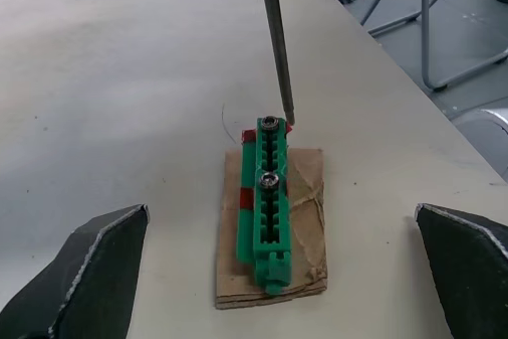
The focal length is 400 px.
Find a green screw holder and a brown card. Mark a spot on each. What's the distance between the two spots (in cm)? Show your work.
Green screw holder: pixel (264, 246), depth ≈ 9.1 cm
Brown card: pixel (237, 292), depth ≈ 9.5 cm
Offset in the image plane ≈ 1.3 cm
Depth offset = 9.5 - 9.1 = 0.4 cm
Total distance = sqrt(offset in the image plane^2 + depth offset^2) = sqrt(1.3^2 + 0.4^2) = 1.4 cm
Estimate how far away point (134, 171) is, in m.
0.127
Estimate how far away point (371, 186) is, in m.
0.114
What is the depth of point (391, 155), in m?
0.121
